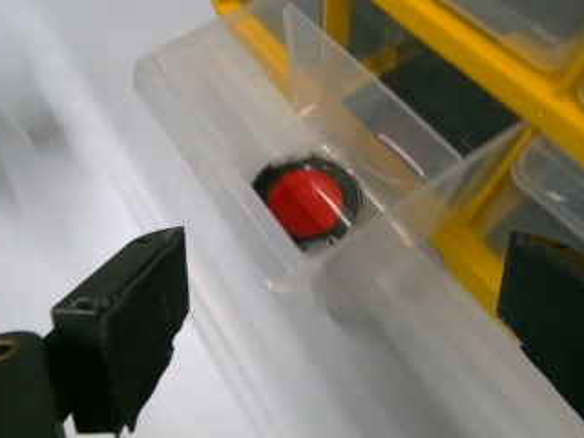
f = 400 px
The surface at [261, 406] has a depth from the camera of 19.6cm.
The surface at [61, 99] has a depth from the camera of 29.7cm.
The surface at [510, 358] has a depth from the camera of 20.0cm.
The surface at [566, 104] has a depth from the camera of 12.2cm.
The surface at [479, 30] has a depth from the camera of 14.1cm.
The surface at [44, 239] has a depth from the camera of 24.4cm.
